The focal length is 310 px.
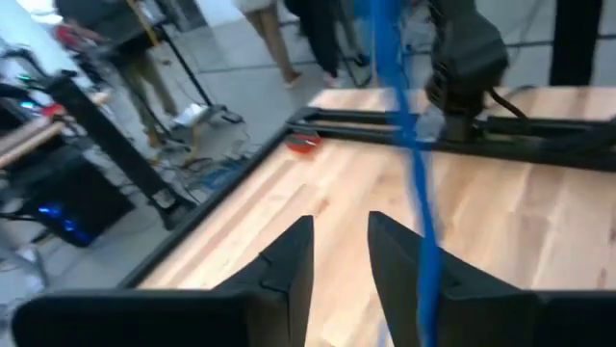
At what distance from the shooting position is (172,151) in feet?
9.511

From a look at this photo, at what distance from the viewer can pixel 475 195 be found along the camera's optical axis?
40.1 centimetres

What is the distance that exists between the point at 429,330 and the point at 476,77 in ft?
1.283

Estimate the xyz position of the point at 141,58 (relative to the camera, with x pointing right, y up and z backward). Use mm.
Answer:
(-1412, 988, -2591)

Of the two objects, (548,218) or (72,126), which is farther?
(72,126)

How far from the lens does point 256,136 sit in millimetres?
2526

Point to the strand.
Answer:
(414, 183)

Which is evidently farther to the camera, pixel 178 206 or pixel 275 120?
pixel 275 120

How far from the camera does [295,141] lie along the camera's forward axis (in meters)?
0.650

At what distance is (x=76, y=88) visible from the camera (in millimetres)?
1493

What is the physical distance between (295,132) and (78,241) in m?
2.293

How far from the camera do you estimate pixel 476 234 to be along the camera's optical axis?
14.16 inches

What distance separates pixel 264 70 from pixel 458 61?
3566 millimetres

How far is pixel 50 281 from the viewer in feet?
6.792

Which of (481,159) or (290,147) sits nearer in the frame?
(481,159)

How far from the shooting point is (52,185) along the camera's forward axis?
202.2 centimetres

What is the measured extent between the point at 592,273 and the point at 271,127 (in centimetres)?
237.8

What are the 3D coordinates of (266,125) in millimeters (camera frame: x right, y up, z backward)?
(-371, 422, -2613)
